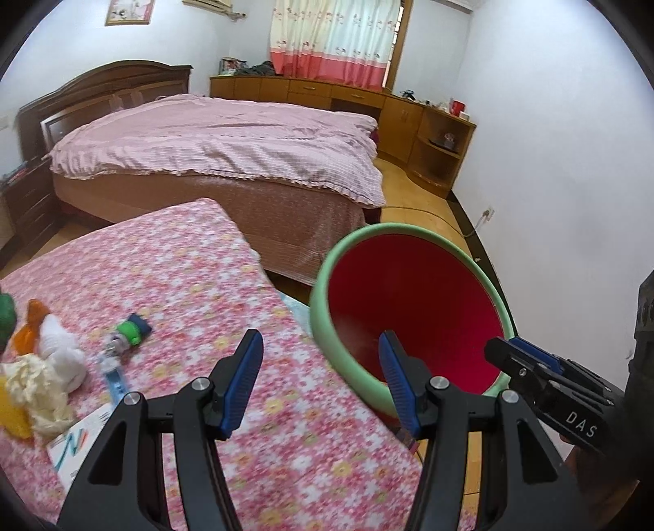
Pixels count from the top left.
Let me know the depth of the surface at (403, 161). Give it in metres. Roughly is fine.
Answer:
about 2.54 metres
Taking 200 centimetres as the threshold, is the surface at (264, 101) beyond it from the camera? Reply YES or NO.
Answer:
YES
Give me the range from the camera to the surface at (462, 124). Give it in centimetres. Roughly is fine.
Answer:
about 175 centimetres
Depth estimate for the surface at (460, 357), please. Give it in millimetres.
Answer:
about 316 millimetres
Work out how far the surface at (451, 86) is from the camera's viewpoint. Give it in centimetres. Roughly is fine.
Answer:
about 215 centimetres
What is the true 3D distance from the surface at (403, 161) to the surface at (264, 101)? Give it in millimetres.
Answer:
about 1832 millimetres
